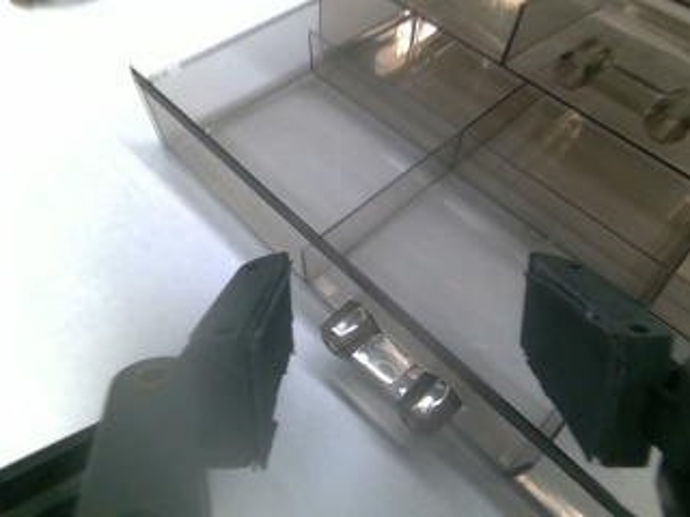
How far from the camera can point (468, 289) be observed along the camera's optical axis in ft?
0.449

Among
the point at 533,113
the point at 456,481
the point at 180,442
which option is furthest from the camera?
the point at 533,113

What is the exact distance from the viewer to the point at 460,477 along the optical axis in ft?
0.357

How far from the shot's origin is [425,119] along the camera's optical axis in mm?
173

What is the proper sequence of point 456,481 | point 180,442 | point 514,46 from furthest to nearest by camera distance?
point 514,46 > point 456,481 > point 180,442

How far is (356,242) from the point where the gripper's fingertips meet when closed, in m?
0.037

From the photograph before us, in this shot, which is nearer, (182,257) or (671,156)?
(671,156)

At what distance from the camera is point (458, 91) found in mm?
160

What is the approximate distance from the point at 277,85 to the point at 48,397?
0.430 ft

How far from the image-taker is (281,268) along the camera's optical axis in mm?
88

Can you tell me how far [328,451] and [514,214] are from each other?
0.095 meters

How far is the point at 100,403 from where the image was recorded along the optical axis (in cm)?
11.7

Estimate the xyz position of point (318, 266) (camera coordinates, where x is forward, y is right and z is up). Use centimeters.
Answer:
(11.8, -0.7, -0.2)

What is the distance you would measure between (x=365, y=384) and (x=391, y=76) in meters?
0.116

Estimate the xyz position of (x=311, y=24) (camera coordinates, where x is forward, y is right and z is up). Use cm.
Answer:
(18.0, -1.3, 9.0)

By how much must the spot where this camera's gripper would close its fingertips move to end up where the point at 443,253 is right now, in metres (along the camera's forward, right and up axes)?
(0.032, 0.016, 0.008)

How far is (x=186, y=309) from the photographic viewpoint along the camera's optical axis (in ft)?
0.431

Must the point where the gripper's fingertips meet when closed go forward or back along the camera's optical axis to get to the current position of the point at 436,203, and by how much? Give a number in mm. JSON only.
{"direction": "forward", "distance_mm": 43}

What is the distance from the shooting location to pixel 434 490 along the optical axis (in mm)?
107

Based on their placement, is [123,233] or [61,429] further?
[123,233]

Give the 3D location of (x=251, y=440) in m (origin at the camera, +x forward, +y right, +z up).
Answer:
(0.070, -0.014, -0.027)

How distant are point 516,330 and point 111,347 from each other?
0.359 feet

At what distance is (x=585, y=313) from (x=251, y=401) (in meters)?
0.051

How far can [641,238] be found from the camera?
0.137 m

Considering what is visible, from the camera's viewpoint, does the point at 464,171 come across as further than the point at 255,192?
Yes

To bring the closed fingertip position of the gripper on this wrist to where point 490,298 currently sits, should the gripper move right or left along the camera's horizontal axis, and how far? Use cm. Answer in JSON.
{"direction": "right", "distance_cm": 2.9}

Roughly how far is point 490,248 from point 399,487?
75 mm
